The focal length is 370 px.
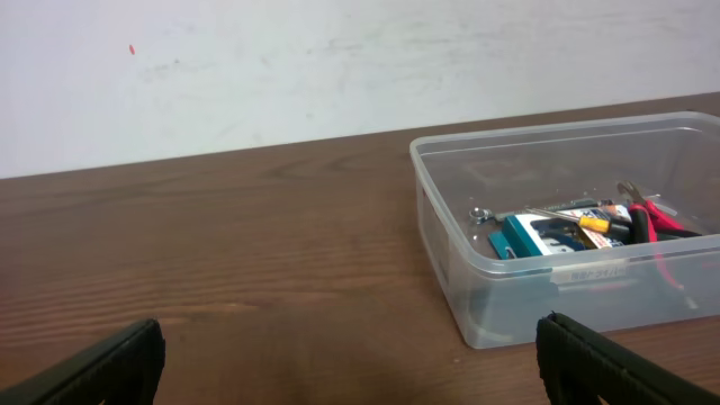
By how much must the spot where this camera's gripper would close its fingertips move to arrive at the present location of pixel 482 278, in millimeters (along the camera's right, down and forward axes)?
(73, 12, 127)

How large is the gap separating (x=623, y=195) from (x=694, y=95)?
18.65 inches

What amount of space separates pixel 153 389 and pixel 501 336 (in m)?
0.238

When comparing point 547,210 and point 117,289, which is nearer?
point 117,289

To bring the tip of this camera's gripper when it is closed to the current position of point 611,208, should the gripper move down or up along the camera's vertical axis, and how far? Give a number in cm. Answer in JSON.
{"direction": "up", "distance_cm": 2.8}

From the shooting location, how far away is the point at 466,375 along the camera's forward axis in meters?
0.258

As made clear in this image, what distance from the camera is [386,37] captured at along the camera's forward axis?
548 mm

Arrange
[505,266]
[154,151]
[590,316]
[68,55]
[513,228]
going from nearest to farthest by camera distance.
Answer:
[505,266]
[590,316]
[513,228]
[68,55]
[154,151]

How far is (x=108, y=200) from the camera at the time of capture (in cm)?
48.9

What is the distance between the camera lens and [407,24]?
0.544 m

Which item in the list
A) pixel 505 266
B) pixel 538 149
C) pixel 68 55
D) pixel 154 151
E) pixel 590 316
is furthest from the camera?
pixel 154 151

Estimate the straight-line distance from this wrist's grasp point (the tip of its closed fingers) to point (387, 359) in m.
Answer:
0.196

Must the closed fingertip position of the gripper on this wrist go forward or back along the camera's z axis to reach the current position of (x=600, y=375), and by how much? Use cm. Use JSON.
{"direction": "back", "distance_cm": 2.3}

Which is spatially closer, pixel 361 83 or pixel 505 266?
pixel 505 266

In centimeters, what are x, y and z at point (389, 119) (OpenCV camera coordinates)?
(4.4, -14.1, 62.0)

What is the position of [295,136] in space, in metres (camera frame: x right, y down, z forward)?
(-0.113, -0.110, 0.605)

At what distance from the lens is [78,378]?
0.205 feet

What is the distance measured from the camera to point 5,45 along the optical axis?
476 millimetres

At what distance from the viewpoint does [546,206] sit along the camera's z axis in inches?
16.47

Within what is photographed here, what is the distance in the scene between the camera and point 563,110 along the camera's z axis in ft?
2.188

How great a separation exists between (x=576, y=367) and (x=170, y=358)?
0.296m

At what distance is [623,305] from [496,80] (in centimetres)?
45.7

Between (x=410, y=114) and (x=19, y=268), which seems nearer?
(x=19, y=268)

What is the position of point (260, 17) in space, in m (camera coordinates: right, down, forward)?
(-0.144, -0.259, 0.506)

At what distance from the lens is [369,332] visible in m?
0.293

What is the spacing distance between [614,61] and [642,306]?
0.549m

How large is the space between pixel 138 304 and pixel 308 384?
0.608 ft
